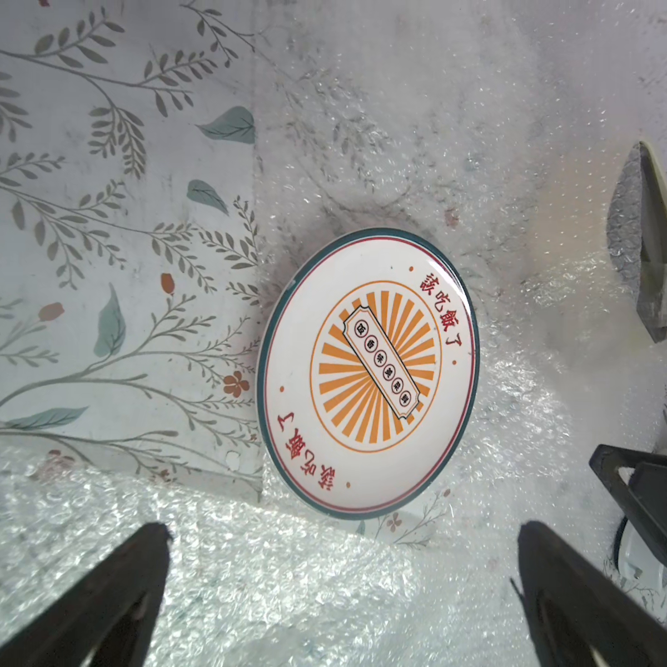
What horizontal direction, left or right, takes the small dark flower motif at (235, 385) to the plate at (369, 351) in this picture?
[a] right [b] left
[a] right
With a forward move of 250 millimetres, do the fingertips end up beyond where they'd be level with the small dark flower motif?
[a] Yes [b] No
[a] Yes
